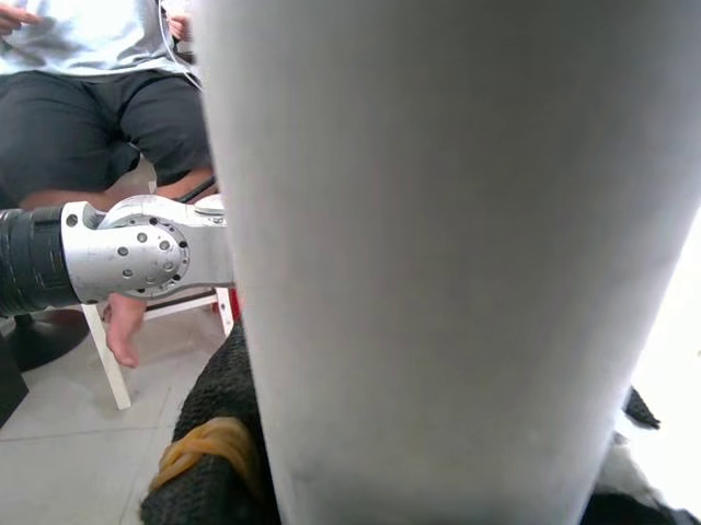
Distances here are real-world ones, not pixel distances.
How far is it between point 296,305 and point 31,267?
0.773ft

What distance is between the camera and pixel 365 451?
2.63 inches

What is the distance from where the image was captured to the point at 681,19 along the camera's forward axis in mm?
45

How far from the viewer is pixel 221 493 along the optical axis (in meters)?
0.061

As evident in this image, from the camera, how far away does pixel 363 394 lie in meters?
0.062

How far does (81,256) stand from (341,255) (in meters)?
0.231

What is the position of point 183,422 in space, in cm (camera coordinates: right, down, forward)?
(-2.6, 2.6, 6.9)

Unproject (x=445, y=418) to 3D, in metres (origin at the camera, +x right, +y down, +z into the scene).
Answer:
(0.013, 0.022, 0.061)

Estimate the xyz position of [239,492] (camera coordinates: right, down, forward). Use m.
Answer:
(-0.016, 0.034, 0.064)

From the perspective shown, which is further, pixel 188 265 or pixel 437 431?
pixel 188 265

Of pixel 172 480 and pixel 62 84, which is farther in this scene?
pixel 62 84

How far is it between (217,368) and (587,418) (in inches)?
2.29

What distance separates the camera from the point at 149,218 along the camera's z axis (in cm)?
24.5

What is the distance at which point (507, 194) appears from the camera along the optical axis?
0.160ft

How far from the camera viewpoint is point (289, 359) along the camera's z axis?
6.6 centimetres

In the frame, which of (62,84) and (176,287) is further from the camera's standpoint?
(62,84)

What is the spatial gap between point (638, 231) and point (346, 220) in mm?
34

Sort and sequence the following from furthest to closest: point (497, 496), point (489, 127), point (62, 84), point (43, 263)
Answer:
1. point (62, 84)
2. point (43, 263)
3. point (497, 496)
4. point (489, 127)

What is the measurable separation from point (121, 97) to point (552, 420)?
110.9 cm

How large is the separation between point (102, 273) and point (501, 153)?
245 millimetres

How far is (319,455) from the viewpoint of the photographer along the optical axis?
0.070 metres

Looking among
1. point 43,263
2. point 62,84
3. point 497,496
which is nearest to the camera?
point 497,496

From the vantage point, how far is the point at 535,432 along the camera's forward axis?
0.205 ft
